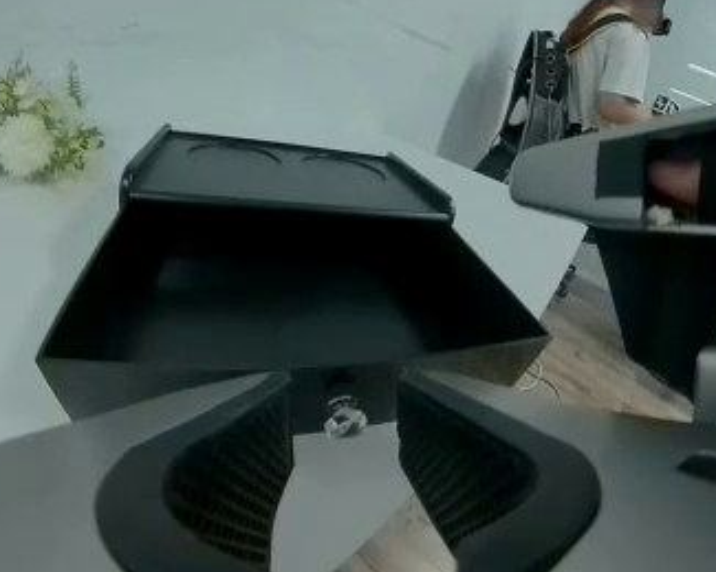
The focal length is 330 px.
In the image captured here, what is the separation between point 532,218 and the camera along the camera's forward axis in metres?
0.540

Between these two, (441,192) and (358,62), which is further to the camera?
(358,62)

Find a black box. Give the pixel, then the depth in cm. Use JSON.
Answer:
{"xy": [274, 174], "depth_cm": 24.2}

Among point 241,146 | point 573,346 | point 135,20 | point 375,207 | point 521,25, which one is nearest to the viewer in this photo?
point 375,207

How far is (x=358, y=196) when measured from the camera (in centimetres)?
24.6

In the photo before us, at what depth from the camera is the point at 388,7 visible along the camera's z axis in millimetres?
617

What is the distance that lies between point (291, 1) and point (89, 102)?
397 millimetres

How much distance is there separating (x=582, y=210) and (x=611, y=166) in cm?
1.8

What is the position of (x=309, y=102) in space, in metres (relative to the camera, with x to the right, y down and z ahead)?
(-0.105, -0.393, 0.640)

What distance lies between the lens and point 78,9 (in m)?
0.262

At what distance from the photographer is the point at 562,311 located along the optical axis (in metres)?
1.980

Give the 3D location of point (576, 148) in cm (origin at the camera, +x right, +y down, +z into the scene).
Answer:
(7.8, -4.5, 9.9)

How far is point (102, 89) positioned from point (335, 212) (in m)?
0.445

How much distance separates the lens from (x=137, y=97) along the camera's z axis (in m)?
0.401

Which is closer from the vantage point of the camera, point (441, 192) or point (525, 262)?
point (441, 192)

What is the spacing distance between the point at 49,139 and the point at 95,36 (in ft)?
0.709

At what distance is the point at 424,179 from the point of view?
28.0cm

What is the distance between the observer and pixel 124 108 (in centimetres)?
39.8

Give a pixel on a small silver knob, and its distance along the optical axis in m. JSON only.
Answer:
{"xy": [344, 419], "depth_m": 0.134}
